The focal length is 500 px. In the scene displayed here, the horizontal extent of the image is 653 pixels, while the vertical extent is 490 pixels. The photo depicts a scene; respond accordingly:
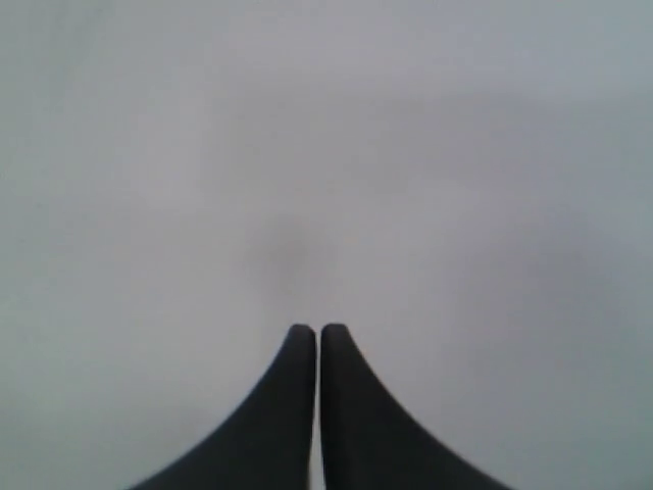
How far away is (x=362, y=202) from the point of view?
681mm

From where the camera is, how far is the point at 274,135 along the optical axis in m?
0.69

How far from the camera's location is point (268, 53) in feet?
2.29

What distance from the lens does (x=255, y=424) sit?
0.08 metres

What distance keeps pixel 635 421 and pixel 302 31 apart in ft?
2.20

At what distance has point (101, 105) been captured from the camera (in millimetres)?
686

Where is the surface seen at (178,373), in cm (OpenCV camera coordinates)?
(-19.2, 19.1, 66.0)

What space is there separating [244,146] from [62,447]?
1.482 ft

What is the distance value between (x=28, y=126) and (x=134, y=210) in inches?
7.15

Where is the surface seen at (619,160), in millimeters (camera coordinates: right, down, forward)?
(389, -87, 671)

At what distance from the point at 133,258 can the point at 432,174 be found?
0.41m

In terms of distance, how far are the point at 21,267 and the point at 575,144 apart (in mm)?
745

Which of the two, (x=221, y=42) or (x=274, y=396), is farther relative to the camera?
(x=221, y=42)

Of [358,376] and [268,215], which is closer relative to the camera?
[358,376]

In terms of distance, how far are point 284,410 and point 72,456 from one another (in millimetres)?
699

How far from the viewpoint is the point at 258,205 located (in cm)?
68.2

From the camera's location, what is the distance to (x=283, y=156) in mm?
687

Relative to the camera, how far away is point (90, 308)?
66.1 centimetres

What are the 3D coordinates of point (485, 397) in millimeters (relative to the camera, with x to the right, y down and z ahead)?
(204, 218, 646)

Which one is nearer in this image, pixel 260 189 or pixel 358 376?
pixel 358 376

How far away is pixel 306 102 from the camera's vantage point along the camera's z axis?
692 mm
